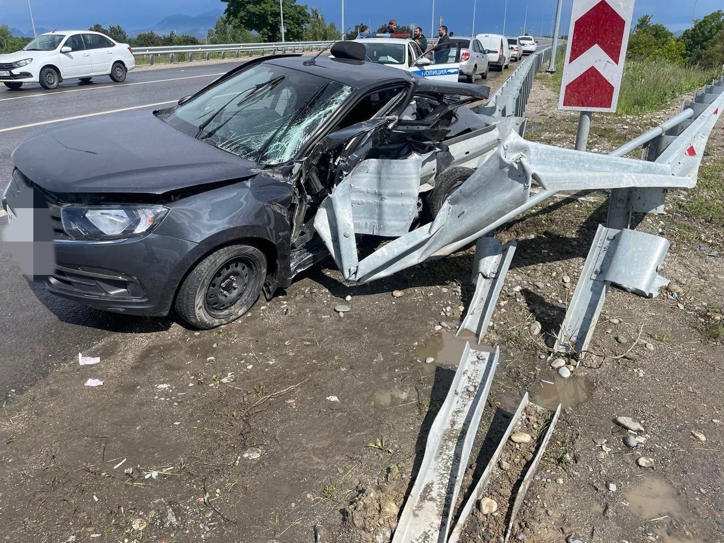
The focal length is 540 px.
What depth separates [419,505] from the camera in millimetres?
2428

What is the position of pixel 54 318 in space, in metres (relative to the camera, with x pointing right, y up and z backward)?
(-2.19, -0.34, -3.81)

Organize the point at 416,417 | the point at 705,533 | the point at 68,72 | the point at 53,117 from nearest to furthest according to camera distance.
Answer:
1. the point at 705,533
2. the point at 416,417
3. the point at 53,117
4. the point at 68,72

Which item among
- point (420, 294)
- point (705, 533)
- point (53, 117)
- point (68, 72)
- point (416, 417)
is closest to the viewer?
point (705, 533)

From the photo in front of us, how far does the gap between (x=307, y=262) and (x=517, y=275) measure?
1.84 metres

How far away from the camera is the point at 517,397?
10.6ft

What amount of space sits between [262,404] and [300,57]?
3.26 metres

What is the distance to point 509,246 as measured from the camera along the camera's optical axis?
379cm

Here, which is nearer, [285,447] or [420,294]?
[285,447]

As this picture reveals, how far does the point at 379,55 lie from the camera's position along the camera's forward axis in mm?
12469

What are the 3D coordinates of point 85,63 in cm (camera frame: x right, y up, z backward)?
(-797, 600, -1545)

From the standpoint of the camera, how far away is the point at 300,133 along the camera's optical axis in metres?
3.89

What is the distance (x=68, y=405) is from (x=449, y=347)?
7.72 ft

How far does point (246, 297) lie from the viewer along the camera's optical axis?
150 inches

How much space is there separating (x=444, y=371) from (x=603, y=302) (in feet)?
4.31

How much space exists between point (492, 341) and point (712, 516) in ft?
5.29

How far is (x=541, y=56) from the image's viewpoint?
878 inches

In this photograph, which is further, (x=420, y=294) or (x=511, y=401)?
(x=420, y=294)

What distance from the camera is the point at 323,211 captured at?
384 cm

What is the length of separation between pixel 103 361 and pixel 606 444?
9.89 feet

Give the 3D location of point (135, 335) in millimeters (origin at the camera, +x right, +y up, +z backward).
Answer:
(-1545, -438, -3660)

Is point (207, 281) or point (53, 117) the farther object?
point (53, 117)

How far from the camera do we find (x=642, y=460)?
2.76 metres
